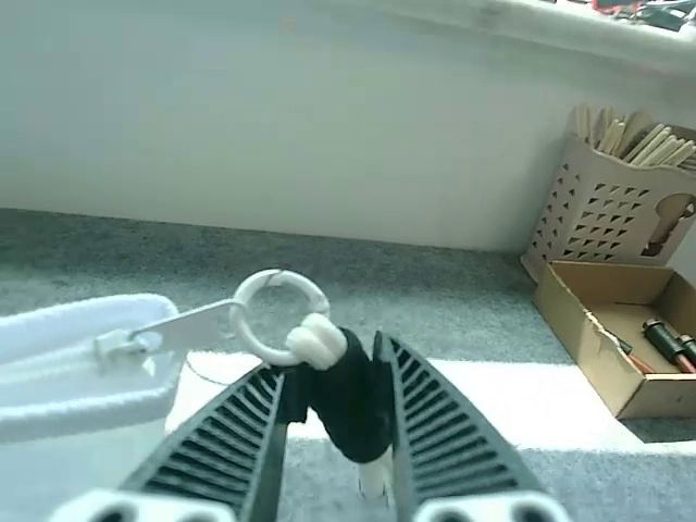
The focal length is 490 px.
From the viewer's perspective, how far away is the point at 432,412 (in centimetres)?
9.5

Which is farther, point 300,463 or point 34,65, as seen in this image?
point 34,65

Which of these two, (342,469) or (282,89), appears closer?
(342,469)

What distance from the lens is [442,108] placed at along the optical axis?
50.2cm

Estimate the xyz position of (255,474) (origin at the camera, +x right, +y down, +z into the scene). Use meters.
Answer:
(-0.018, 0.036, 0.083)

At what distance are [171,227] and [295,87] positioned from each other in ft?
0.657

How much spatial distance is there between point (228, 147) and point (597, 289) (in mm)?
422

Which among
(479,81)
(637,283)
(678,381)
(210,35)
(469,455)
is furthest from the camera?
(637,283)

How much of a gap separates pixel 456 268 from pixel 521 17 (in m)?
0.257

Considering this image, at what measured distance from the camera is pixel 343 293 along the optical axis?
0.480 m

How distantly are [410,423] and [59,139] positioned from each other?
515 millimetres

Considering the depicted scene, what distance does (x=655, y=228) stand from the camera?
537 millimetres

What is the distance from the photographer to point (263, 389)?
0.347ft

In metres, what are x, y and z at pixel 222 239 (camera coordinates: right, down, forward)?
(-0.147, -0.024, 0.527)

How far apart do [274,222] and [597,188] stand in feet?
1.124

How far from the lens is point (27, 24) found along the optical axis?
0.419 metres

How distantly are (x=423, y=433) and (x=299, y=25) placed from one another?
17.07 inches

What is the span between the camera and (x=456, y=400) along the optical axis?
0.098m

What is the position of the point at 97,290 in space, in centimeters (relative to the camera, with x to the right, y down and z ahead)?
(-22.8, 2.5, 42.7)

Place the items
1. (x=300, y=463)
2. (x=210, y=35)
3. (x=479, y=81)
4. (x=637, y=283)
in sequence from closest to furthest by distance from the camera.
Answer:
1. (x=300, y=463)
2. (x=210, y=35)
3. (x=479, y=81)
4. (x=637, y=283)

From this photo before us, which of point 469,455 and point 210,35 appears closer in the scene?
point 469,455

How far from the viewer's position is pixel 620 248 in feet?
1.785

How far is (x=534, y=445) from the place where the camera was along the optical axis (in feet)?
1.196
